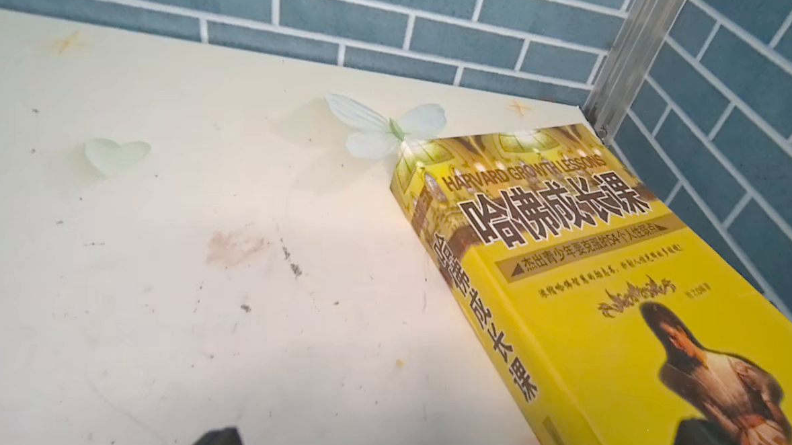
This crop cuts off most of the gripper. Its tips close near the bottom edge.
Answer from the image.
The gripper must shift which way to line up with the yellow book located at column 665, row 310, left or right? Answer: Right!
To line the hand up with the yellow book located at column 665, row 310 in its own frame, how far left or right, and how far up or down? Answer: You'd move 4.7 inches right and 3.2 inches down.
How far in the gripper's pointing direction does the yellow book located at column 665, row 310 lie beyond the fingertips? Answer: Close to 5.3 inches.
